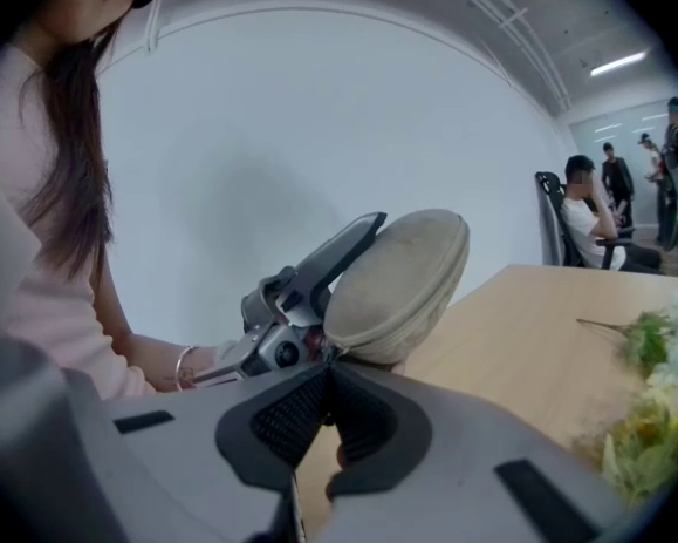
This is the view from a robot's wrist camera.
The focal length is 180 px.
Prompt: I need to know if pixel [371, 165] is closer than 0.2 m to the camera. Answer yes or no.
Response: no

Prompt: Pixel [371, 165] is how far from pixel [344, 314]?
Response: It's about 46.0 cm.

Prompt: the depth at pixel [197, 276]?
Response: Approximately 33.8 cm.

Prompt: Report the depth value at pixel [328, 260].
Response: Its depth is about 12.7 cm.

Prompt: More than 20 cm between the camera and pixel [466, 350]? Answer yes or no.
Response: yes

